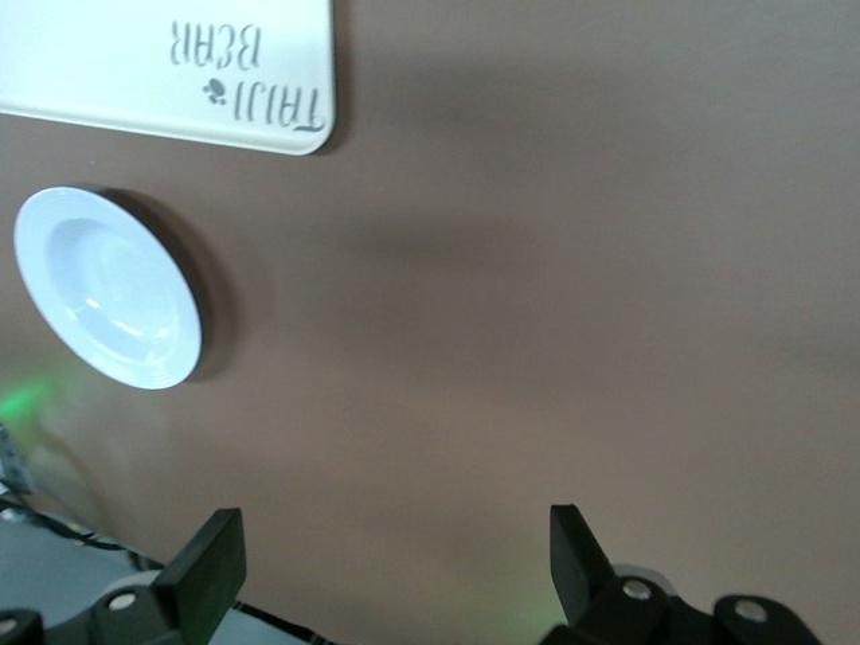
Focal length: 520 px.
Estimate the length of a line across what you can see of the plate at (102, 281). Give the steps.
Physical size ≈ 21.7 cm
Edge pixels: (29, 198), (186, 377)
Size in the image = sqrt((186 - 29)^2 + (377 - 198)^2) = 238 px
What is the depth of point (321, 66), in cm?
36.7
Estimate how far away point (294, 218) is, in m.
0.44
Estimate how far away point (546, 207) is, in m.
0.36
